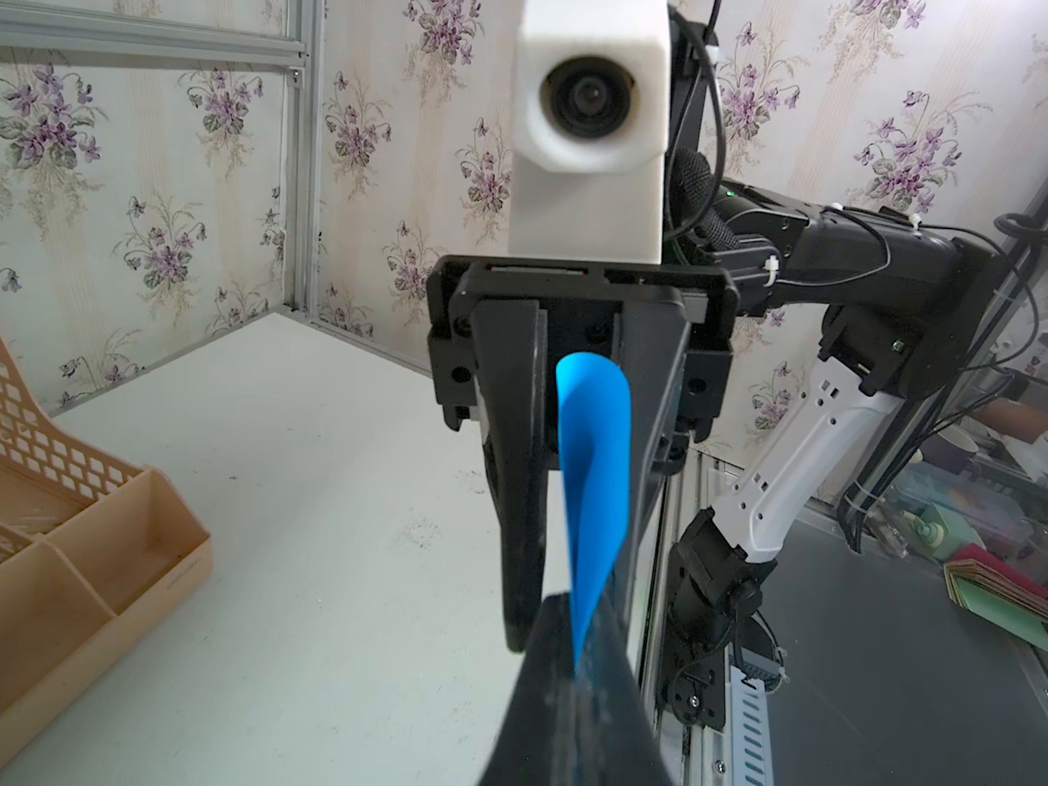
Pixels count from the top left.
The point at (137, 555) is 1.8 cm above the table.
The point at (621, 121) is 48.3 cm above the table.
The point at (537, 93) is 48.3 cm above the table.
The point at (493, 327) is 42.5 cm above the table.
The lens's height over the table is 49.2 cm.
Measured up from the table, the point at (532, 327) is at 42.7 cm.
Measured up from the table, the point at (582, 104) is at 48.3 cm.
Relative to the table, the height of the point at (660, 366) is 42.9 cm.
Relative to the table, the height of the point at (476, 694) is 0.0 cm.
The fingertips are 40.6 cm off the table.
